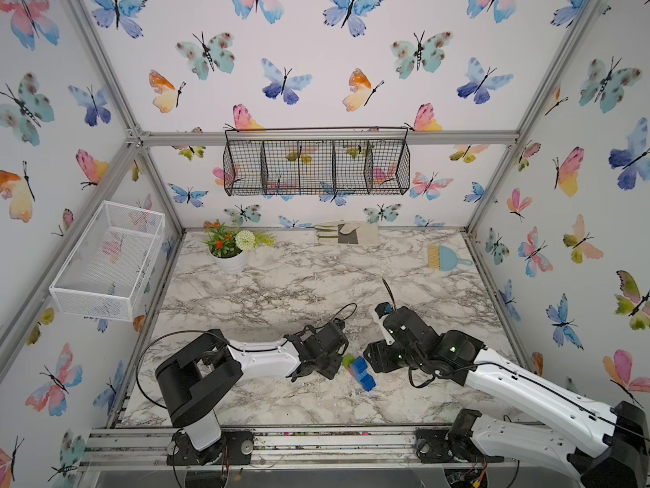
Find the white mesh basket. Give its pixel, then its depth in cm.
(114, 255), 89.4 cm
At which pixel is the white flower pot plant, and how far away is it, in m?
(228, 246), 0.987 m
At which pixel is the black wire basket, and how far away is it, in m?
(277, 160), 0.992 m
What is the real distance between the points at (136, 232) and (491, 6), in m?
1.047
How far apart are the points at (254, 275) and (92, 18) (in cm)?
79.9
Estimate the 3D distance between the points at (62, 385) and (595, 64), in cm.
144.4
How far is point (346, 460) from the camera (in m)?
0.746
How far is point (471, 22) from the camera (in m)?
0.745
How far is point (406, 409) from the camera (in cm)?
81.5
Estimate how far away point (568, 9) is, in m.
0.727
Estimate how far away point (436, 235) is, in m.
1.219
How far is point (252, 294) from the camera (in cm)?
104.4
